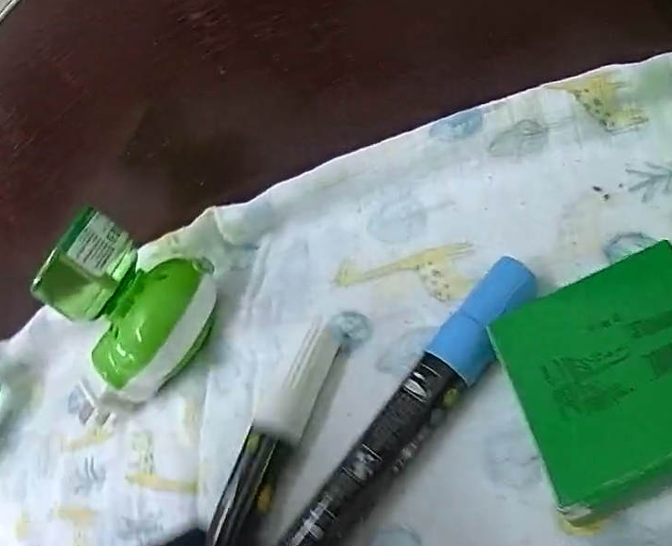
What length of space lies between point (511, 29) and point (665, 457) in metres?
0.16

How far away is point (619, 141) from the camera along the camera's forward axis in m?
0.20

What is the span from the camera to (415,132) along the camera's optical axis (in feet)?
0.76

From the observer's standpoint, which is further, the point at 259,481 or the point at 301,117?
the point at 301,117

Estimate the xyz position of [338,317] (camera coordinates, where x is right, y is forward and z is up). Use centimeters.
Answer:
(0.1, 21.7, -1.7)

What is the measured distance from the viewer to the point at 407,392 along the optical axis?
166 millimetres

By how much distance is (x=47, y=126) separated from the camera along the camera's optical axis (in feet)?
0.78

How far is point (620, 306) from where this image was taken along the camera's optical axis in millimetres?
136

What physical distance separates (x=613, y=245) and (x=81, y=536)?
25.4cm

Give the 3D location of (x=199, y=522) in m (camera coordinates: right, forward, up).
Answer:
(-0.052, 0.193, -0.089)

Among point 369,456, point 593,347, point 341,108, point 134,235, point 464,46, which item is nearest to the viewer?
point 593,347

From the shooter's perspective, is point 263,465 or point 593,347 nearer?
point 593,347

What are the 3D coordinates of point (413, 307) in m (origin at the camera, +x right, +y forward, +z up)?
(0.027, 0.201, -0.012)

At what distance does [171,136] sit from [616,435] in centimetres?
21.0

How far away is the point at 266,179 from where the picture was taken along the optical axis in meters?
0.26

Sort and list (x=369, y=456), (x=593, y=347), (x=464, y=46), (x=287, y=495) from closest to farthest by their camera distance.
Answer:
(x=593, y=347), (x=369, y=456), (x=287, y=495), (x=464, y=46)

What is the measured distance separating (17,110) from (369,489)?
8.84 inches

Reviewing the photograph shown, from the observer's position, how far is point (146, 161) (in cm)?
25.2

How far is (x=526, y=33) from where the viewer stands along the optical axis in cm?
19.6

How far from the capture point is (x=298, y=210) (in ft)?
0.84

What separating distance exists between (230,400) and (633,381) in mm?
153

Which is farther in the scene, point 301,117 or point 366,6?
point 301,117

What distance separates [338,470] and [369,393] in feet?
0.11
